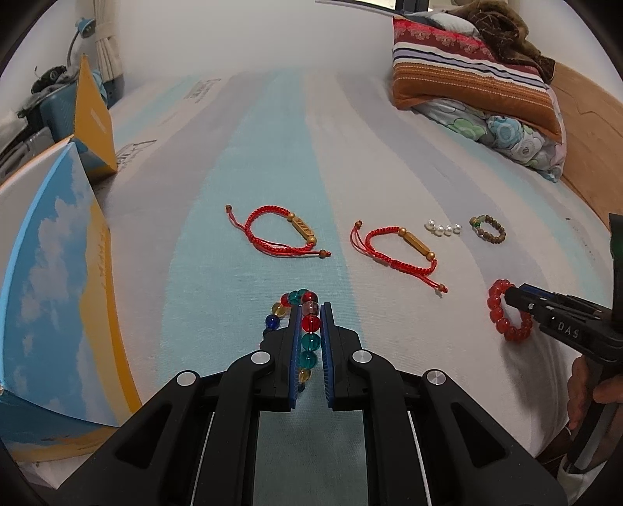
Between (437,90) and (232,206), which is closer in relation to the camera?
(232,206)

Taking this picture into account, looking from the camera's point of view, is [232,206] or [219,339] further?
[232,206]

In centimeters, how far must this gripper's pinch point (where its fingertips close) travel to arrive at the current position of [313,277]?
6.0

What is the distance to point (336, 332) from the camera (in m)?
0.092

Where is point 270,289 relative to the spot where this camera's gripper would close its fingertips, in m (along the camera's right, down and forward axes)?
(-0.030, -0.010, 0.048)

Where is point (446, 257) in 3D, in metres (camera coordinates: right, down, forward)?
(0.138, 0.002, 0.215)

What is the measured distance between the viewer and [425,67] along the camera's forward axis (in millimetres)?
543

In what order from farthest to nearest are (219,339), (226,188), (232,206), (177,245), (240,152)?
(240,152) > (226,188) > (232,206) > (177,245) > (219,339)

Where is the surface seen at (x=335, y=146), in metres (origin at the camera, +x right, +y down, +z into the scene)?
(0.044, -0.187, 0.377)

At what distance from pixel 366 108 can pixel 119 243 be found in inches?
27.86

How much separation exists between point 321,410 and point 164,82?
128.0cm

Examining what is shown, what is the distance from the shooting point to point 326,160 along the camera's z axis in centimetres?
33.2

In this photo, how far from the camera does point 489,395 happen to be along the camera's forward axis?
12.8cm

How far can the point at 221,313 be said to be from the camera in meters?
0.162

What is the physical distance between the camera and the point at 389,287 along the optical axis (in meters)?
0.186

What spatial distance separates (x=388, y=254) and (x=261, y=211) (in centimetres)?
12.8

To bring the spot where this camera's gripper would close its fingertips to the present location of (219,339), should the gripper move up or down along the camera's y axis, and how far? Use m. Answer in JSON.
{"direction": "down", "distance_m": 0.023}

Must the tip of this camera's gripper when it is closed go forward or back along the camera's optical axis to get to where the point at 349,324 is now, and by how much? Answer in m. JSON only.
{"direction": "forward", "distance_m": 0.035}

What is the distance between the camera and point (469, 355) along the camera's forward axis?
5.96 inches

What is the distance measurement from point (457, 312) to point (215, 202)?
26.2 centimetres

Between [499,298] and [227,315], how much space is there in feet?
0.819

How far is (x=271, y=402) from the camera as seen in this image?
0.062 meters

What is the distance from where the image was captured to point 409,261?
0.205m

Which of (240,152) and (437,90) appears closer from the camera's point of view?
(240,152)

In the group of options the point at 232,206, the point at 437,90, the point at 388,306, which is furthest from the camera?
the point at 437,90

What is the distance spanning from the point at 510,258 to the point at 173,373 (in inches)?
14.74

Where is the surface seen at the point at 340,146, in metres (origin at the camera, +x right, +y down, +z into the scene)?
(0.052, -0.185, 0.376)
